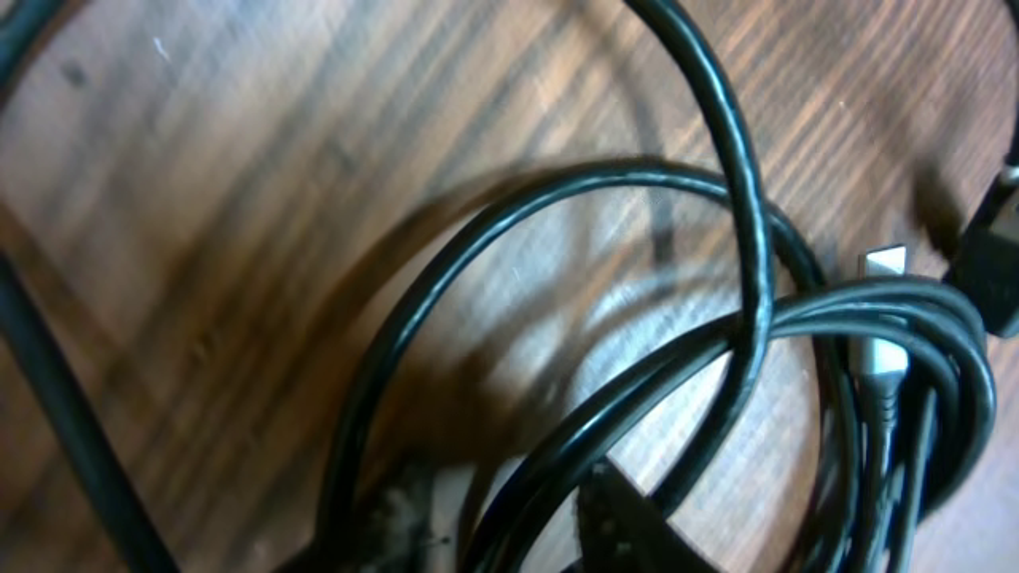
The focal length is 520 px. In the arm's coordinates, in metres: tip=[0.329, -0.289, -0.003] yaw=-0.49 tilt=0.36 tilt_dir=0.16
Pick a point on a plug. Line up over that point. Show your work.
Plug: pixel (981, 272)
Going straight down, the gripper lands at: (505, 470)
Error right in the image ≈ 0.102 m
Error up in the image ≈ 0.033 m
Image right, in the arm's axes = (cos(yaw), sin(yaw)) = (cos(-0.49), sin(-0.49)) = (0.882, -0.471)
Image up, in the arm's axes = (-sin(yaw), cos(yaw)) = (0.471, 0.882)
Move = error right · image right + error up · image up = 0.102 · (0.882, -0.471) + 0.033 · (0.471, 0.882) = (0.106, -0.019) m
Goal = tip + move = (0.329, -0.289) + (0.106, -0.019) = (0.435, -0.308) m
Distance to move = √(0.106² + (-0.019)²) = 0.108 m
Lined up already (within 0.02 m)? 0.108 ≥ 0.02, so no
